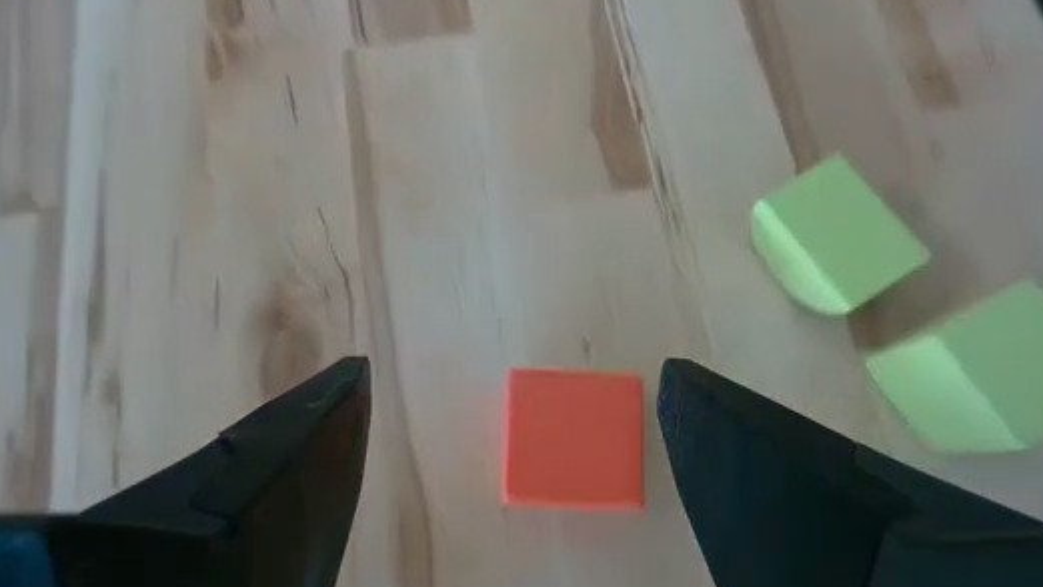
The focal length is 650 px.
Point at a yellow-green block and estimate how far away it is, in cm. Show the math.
Location: (835, 243)
Endpoints: (795, 180), (871, 295)
Size in the image = √((871 - 795)² + (295 - 180)²) = 138 px
Physical size ≈ 3.5 cm
Distance from the camera = focal length · physical size / size in the image = 650 · 3.5 / 138 = 16.5 cm
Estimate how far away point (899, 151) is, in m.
0.192
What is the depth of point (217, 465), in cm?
6.8
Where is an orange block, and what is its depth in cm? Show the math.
Location: (573, 433)
Endpoints: (572, 508), (577, 372)
Size in the image = √((577 - 572)² + (508 - 372)²) = 136 px
Physical size ≈ 2.9 cm
Distance from the camera = focal length · physical size / size in the image = 650 · 2.9 / 136 = 13.9 cm
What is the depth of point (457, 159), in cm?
19.6
